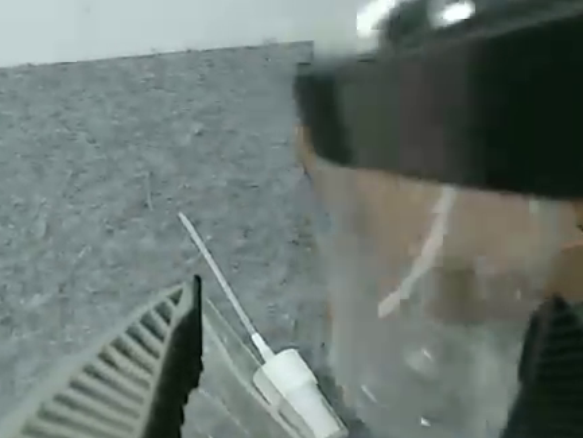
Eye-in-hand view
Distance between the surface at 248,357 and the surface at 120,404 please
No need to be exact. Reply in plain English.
Measured in 3D, the distance from the surface at 248,357 to the surface at 120,404 is 20 cm.
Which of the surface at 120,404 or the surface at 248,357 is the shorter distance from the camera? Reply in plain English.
Checking the surface at 120,404 against the surface at 248,357, the one with less depth is the surface at 120,404.
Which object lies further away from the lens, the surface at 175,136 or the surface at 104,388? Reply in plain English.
Given the surface at 175,136 and the surface at 104,388, the farther one from the lens is the surface at 175,136.
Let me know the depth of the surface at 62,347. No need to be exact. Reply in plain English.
From the lens, the surface at 62,347 is about 28 cm away.
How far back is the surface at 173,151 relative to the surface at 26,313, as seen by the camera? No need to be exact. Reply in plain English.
With the surface at 26,313 set to zero depth, the surface at 173,151 sits at 10 cm.
